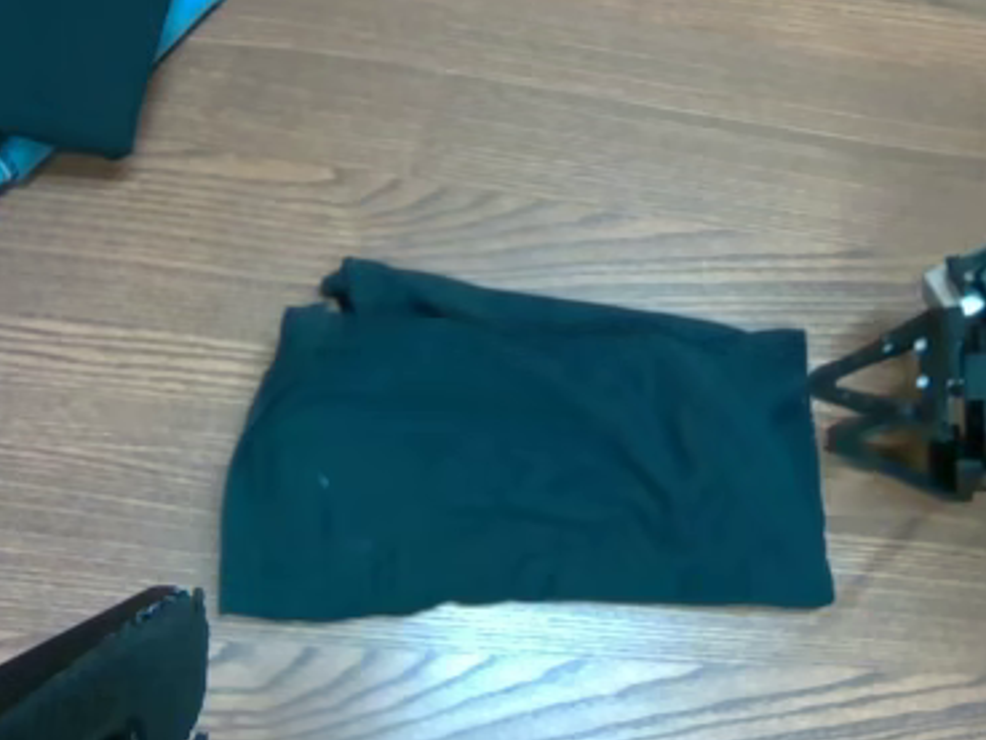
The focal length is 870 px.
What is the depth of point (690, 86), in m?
0.64
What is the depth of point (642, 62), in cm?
64.0
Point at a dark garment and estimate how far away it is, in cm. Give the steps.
Pixel: (514, 447)
Endpoints: (241, 439), (813, 439)
Size in the image = 813 - 241 = 572 px
Physical size ≈ 33.5 cm
Distance from the camera = focal length × physical size / size in the image = 870 × 33.5 / 572 = 51.0 cm
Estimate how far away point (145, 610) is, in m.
0.09
